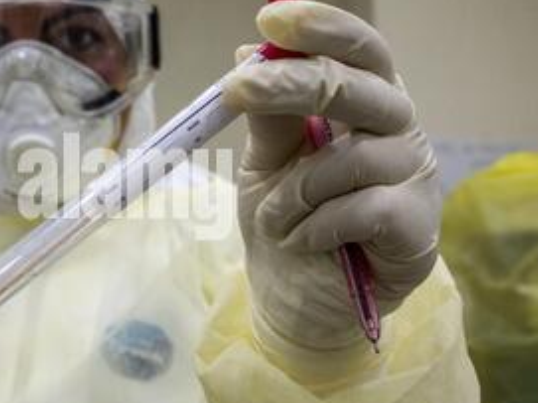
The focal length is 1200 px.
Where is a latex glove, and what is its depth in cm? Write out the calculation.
Location: (332, 175)
Opposite edges: (320, 4), (336, 346)
Span in the image = √((336 − 320)² + (346 − 4)²) = 342 px
Physical span ≈ 14.4 cm
Depth = focal length × physical span ÷ span in the image = 1200 × 14.4 ÷ 342 = 50.5 cm
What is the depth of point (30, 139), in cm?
72.0
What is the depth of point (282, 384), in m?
0.55
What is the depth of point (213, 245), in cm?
72.1
